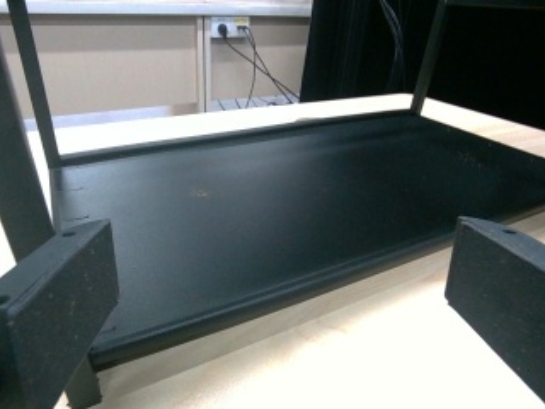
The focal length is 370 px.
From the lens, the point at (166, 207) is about 20.5 centimetres away.
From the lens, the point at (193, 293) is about 14.3 centimetres away.
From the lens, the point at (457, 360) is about 14.5 centimetres away.
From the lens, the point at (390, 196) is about 23.6 centimetres away.
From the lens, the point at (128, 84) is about 130.4 centimetres away.
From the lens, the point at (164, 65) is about 135.1 centimetres away.
